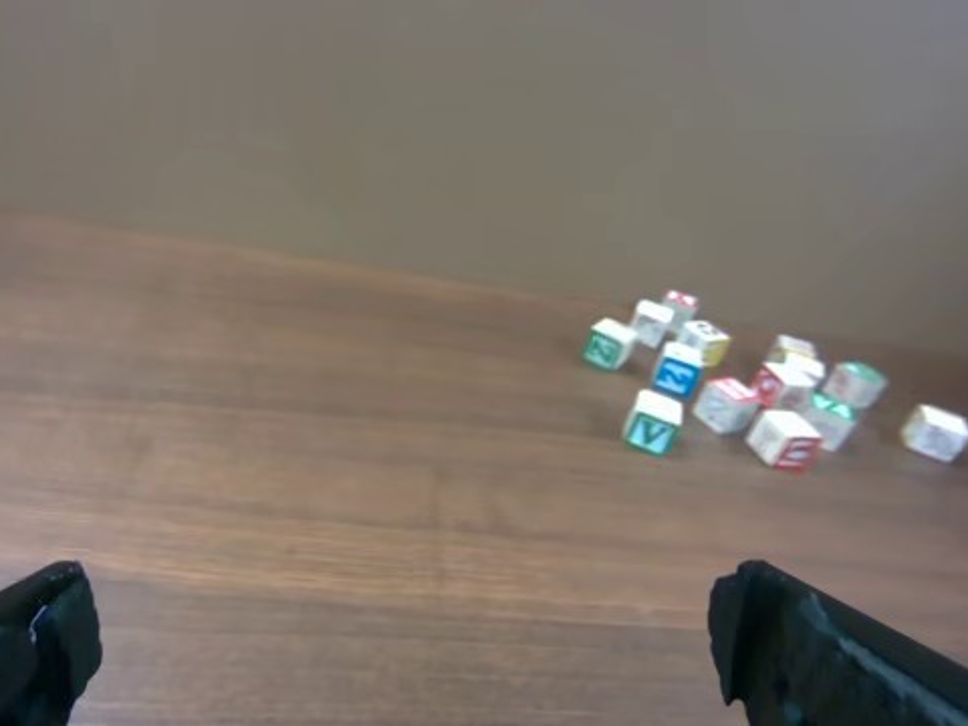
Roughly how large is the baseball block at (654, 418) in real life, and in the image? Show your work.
True size ≈ 4.0 cm
Endpoints: (643, 448), (664, 396)
Apparent size = sqrt((664 - 643)^2 + (448 - 396)^2) = 56 px
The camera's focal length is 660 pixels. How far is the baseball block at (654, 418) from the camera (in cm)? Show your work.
Depth = focal length * true size / apparent size = 660 * 4.0 / 56 = 47.1 cm
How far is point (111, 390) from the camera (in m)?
0.402
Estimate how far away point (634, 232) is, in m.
0.633
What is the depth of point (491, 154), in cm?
58.3
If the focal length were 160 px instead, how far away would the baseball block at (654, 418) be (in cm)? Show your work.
Depth = focal length * true size / apparent size = 160 * 4.0 / 56 = 11.4 cm
